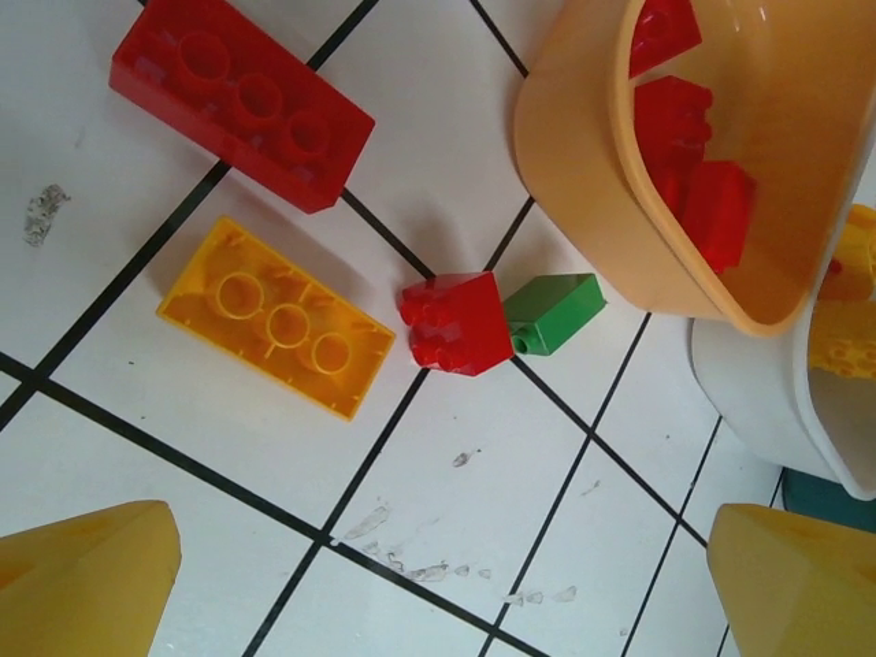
Judged by distance to the camera, the long red brick @ (240, 96) versus the white tray @ (767, 397) is closer.
For the white tray @ (767, 397) to get to the yellow brick @ (281, 315), it must be dragged across the image to the left.
the depth move for the white tray @ (767, 397) to reach the small red brick @ (455, 322), relative to the camera, is closer
